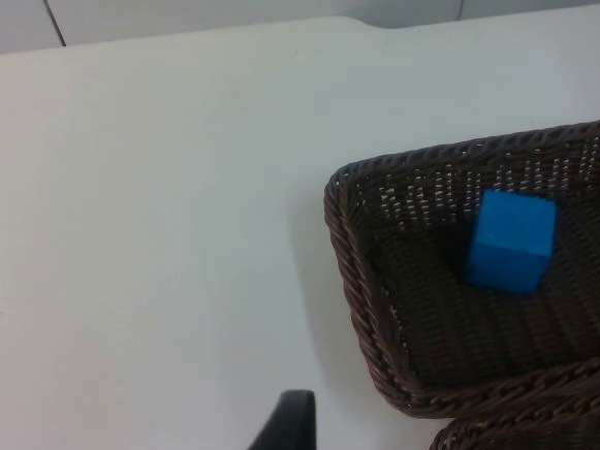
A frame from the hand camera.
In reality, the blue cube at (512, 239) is 50 mm wide.
